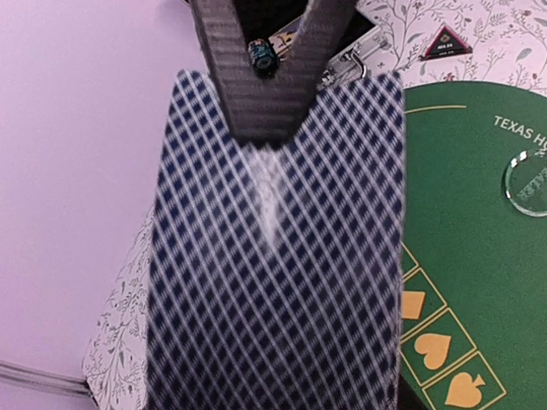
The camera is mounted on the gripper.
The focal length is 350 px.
- I want to know how far pixel (118, 373) is from the camera.
[A] 49.8 cm [B] 91.0 cm [C] 166.6 cm [D] 304.8 cm
- [A] 49.8 cm
- If you measured straight from pixel (534, 159) to pixel (96, 319) with a ruler, what would you get?
[A] 114.8 cm [B] 282.7 cm [C] 180.1 cm [D] 73.1 cm
- [D] 73.1 cm
- From the camera, how far is pixel (265, 196)?
[A] 16.0 cm [B] 6.9 cm [C] 10.5 cm [D] 24.4 cm
- [B] 6.9 cm
